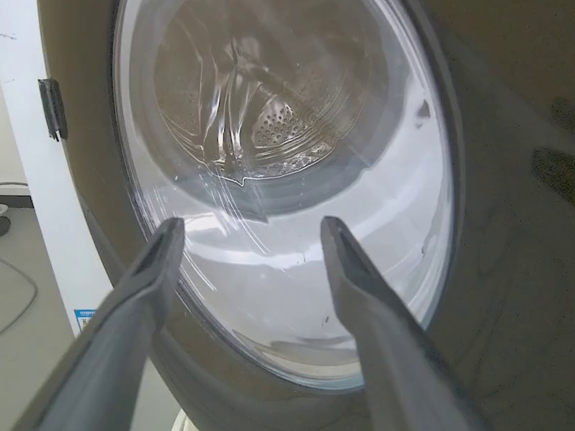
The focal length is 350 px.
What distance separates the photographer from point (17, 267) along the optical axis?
0.768 meters

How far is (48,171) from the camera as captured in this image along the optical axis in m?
0.390

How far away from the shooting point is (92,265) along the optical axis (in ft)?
1.571

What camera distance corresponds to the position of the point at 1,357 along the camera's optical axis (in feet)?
1.912

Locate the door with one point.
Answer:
(516, 279)

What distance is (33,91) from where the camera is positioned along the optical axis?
339 millimetres

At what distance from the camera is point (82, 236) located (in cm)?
45.0

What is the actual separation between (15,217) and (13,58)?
81.3 cm

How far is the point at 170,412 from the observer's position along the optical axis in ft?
1.787

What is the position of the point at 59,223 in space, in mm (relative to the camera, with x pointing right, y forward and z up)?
(-306, 432, -11)

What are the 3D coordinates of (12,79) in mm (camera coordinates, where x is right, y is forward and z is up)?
(-294, 331, 145)

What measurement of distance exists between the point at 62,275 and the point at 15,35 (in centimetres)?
32.9

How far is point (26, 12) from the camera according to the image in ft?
0.990
